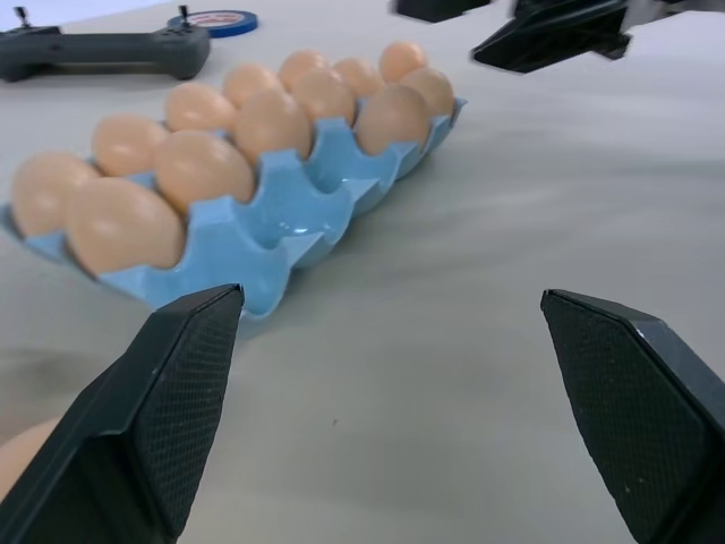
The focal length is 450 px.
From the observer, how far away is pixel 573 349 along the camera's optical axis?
8.9cm

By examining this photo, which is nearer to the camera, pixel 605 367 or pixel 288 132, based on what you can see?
pixel 605 367

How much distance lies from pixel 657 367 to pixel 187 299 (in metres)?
0.080

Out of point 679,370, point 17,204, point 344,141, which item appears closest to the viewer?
point 679,370

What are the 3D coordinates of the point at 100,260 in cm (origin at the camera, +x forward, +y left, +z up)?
(17.2, 10.1, 0.5)

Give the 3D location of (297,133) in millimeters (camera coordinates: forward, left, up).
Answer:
(230, 33, 72)

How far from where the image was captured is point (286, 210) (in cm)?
20.9

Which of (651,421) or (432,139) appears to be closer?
(651,421)

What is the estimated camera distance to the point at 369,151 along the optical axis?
0.828 ft

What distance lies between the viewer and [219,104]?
0.246 metres

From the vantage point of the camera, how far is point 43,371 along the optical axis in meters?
0.167

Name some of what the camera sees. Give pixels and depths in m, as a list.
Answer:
- carton [298, 209]: 0.210 m

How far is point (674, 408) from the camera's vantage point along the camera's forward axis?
0.203ft

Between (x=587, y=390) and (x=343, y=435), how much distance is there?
0.081 metres

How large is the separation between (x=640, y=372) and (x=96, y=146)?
9.23 inches

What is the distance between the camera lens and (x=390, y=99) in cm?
25.7

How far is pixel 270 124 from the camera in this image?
22.8cm

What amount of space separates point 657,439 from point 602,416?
0.044 ft
